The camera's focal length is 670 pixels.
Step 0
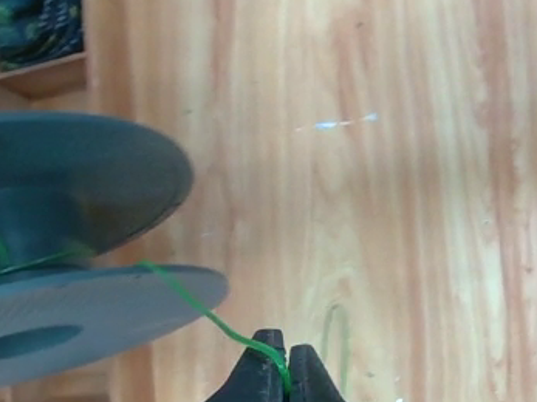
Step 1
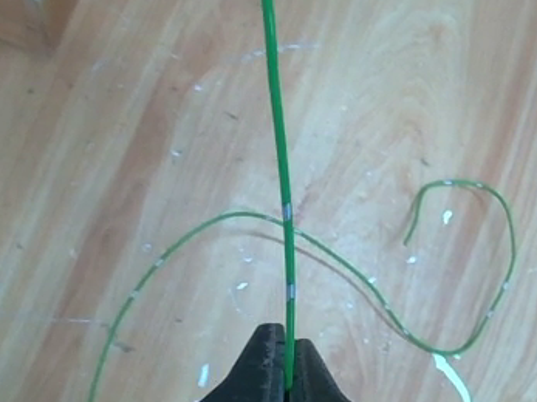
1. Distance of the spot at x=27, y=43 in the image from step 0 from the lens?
477 millimeters
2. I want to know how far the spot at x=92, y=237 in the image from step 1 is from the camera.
258 millimeters
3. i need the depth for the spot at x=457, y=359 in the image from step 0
412 millimeters
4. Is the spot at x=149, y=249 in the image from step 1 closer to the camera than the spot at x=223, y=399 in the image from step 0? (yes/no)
No
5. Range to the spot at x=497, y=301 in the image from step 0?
410 millimeters
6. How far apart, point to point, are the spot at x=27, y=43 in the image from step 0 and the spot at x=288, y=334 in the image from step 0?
270 millimeters
